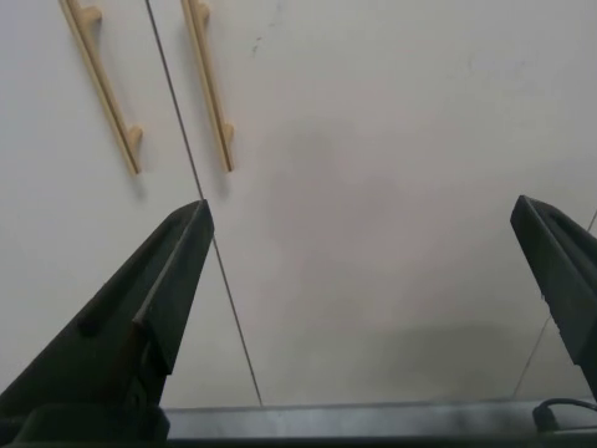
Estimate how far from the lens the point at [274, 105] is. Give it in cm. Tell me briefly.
Around 33.4 cm.

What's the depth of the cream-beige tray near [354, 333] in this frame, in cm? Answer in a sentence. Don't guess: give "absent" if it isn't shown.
absent

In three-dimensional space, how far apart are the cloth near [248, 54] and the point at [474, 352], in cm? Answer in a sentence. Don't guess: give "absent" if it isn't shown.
absent

